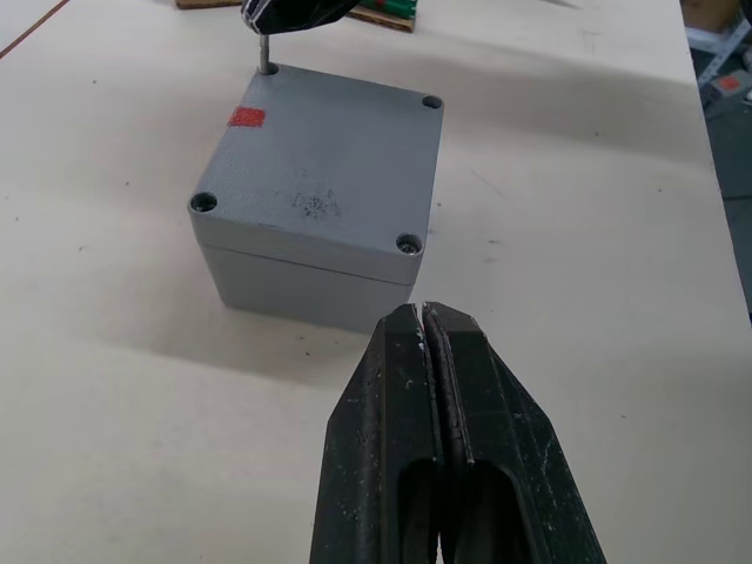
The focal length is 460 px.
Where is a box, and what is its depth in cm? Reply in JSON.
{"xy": [309, 206], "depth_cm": 14.1}
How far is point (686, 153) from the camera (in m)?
0.27
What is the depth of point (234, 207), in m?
0.14
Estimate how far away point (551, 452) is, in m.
0.06
